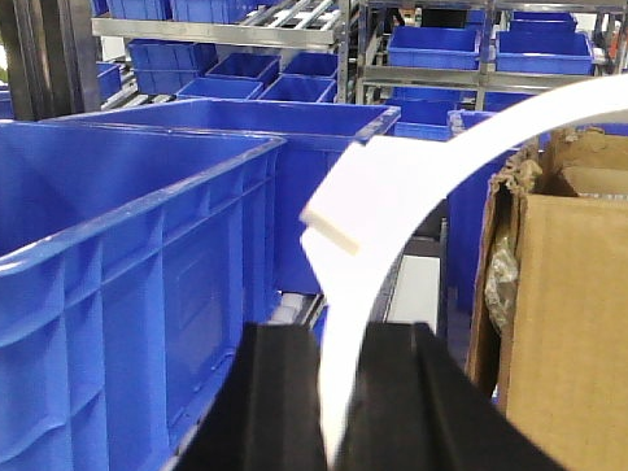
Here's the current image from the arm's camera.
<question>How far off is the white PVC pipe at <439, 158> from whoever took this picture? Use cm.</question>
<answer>10 centimeters.</answer>
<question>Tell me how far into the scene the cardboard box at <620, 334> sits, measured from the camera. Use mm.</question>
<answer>298 millimeters.</answer>
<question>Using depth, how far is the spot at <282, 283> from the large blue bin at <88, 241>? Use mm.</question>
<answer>387 millimeters.</answer>
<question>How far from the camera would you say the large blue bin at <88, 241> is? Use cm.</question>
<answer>29 centimeters.</answer>
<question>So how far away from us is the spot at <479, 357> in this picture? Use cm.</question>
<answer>34 centimeters.</answer>
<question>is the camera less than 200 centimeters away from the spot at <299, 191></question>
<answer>Yep.</answer>
